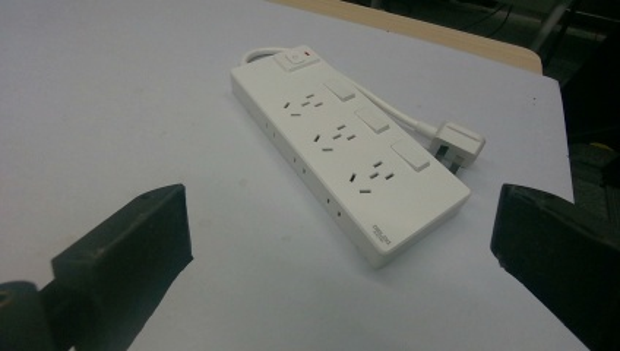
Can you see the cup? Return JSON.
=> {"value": false}
What's the spatial distance between the point at x=354, y=290 and the point at x=435, y=228 (mm)? Return JSON.
=> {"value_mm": 75}
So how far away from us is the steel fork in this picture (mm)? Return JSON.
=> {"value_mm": null}
At which pixel can you see the plug, and how far away, in mm? Return JSON.
=> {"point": [461, 145], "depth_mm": 241}
